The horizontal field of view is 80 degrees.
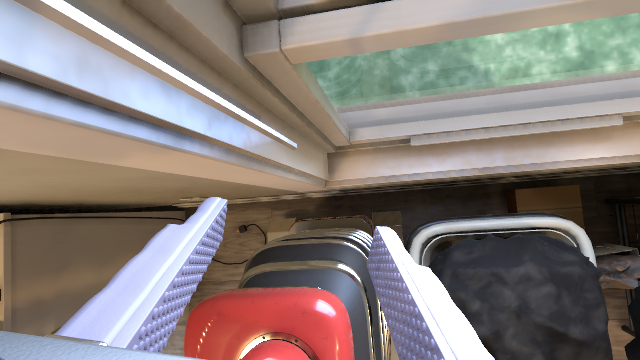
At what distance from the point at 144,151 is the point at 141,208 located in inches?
62.68

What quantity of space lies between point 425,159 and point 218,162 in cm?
58.6

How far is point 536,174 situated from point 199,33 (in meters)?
1.300

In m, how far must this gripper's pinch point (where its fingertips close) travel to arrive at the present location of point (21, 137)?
0.172

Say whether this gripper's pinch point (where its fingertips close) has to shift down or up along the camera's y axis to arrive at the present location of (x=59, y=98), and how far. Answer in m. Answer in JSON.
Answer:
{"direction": "up", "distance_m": 0.071}

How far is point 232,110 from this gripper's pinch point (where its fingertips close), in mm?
85

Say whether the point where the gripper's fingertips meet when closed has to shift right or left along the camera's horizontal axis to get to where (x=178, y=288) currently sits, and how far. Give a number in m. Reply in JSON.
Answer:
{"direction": "left", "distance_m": 0.036}

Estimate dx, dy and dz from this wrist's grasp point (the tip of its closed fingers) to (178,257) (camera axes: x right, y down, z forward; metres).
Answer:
(-0.037, -0.002, -0.076)

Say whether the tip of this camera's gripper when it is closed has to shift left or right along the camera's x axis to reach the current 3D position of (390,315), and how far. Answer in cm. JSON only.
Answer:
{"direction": "right", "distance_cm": 4.0}

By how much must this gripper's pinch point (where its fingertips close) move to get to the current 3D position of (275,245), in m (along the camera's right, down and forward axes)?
(-0.103, 0.140, 0.773)

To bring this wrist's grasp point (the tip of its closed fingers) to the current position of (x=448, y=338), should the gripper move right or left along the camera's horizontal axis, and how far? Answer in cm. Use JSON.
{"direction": "right", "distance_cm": 5.0}

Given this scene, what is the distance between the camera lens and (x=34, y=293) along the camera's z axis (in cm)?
96.4

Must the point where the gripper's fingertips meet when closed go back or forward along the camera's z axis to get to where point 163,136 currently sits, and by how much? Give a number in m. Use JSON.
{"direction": "forward", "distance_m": 0.075}

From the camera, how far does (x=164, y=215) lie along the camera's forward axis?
5.010 ft

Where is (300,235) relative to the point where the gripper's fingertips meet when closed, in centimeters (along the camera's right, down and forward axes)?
(-4.3, 12.5, 84.7)

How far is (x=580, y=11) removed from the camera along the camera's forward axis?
1.014 feet

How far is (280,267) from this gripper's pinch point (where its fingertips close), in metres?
0.710

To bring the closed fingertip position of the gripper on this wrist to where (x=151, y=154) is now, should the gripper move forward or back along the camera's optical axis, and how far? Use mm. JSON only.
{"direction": "forward", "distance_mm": 99}

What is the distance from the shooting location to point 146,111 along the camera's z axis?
24.5 centimetres

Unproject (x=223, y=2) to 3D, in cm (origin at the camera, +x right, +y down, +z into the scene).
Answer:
(-8.1, -15.0, 32.0)
